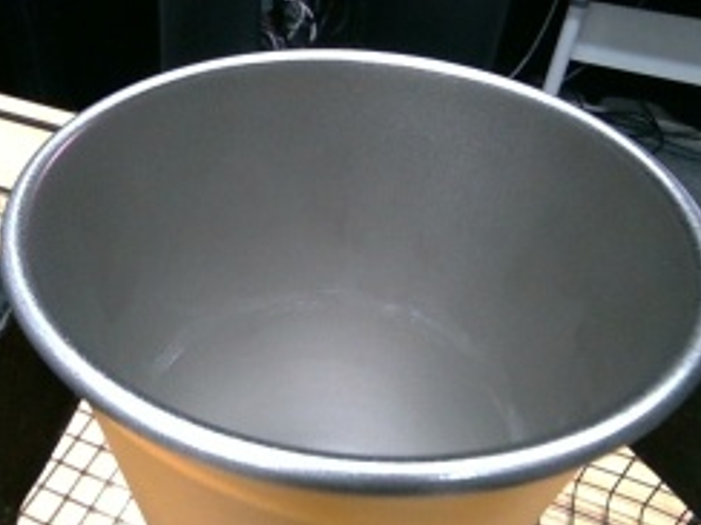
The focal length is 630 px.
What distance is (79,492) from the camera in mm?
250

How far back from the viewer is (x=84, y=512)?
244mm

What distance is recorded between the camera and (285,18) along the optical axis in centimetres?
169.6

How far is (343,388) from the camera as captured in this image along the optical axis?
122 mm

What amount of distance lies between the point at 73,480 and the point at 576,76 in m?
1.963

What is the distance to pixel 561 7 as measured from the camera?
1.741 m

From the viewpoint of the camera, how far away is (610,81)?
1.918 metres

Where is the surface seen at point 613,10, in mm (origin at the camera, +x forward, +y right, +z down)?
(1510, 606, -589)

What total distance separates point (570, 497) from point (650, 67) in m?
1.482

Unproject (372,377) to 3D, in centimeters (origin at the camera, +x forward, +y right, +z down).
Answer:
(12.1, 0.4, 2.2)

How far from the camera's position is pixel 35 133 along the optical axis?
0.459 m

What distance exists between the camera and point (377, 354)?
4.76 inches

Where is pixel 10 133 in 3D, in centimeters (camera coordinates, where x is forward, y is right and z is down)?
(45.6, -26.5, -10.1)

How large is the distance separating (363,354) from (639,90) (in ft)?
6.677

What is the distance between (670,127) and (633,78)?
175mm

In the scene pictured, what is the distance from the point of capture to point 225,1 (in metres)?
1.381
